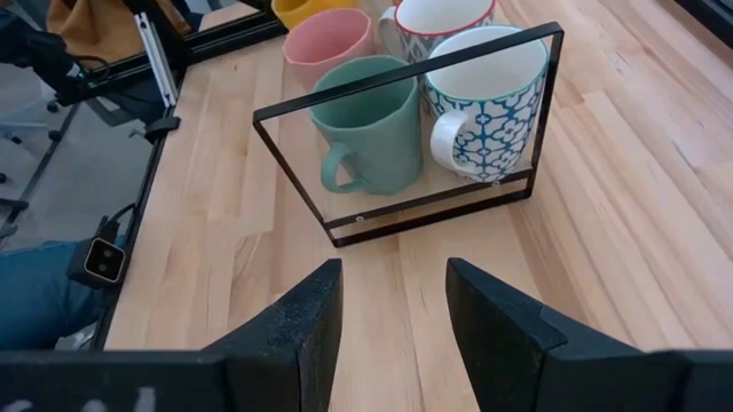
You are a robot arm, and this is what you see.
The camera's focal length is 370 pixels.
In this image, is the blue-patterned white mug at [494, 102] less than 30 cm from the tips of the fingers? yes
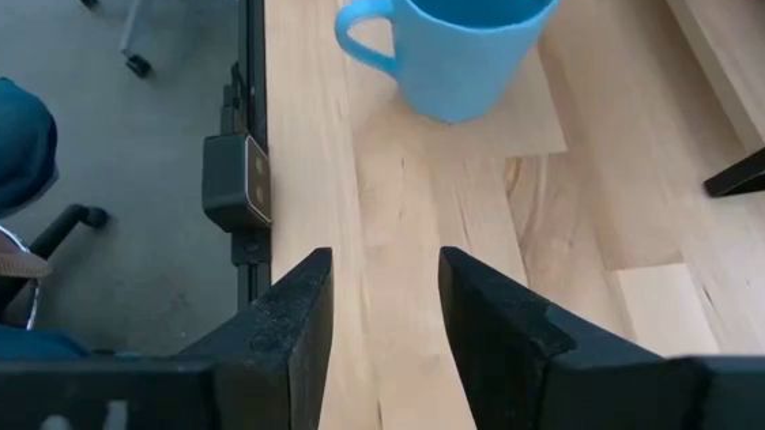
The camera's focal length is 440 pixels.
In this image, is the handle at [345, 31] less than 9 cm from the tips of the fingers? no
